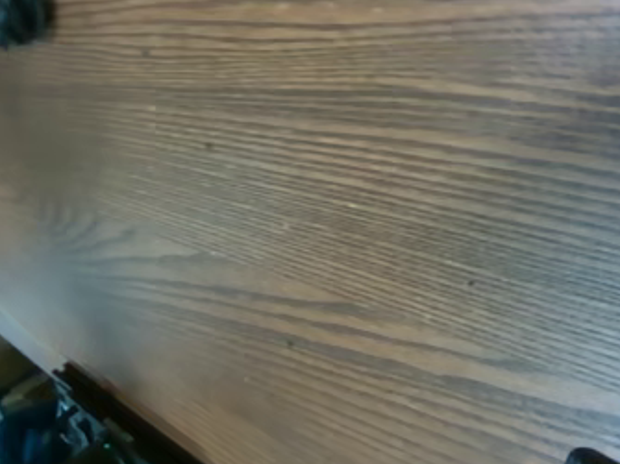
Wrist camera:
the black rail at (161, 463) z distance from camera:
46.3 centimeters
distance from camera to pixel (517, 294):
19.6 centimeters
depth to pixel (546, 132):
16.9 centimeters
